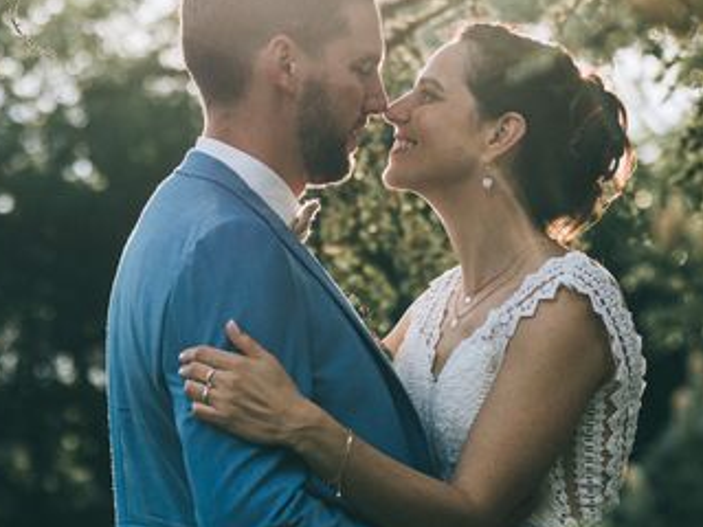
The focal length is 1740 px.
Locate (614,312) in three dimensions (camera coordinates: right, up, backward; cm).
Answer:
(45, -8, -302)

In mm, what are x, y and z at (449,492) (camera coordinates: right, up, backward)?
(148, -349, -2666)

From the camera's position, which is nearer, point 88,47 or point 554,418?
point 554,418

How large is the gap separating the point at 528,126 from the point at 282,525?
1233 mm

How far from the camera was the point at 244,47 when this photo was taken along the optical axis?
2.79 metres

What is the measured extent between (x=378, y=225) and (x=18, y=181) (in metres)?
9.81

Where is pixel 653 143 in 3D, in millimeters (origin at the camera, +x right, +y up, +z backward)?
(933, 370, -5420)

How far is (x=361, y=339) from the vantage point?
2741 millimetres

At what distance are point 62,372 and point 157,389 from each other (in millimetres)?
12200

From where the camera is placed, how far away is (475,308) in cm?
327

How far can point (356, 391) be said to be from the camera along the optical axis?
2.68 m

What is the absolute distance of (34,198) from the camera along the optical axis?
47.7 feet

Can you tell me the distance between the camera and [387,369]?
9.13ft

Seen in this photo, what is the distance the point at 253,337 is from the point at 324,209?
2.64 meters

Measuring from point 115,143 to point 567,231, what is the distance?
11.6m

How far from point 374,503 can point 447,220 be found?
99 cm

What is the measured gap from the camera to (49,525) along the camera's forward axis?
14.7 metres

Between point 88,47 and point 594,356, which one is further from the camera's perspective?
point 88,47

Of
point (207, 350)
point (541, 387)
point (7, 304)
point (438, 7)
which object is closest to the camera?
point (207, 350)

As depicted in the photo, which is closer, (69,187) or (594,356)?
(594,356)

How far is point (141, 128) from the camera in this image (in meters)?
14.7

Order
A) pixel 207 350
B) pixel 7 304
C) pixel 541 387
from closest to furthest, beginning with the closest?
pixel 207 350 < pixel 541 387 < pixel 7 304

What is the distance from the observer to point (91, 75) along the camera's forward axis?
1487 centimetres
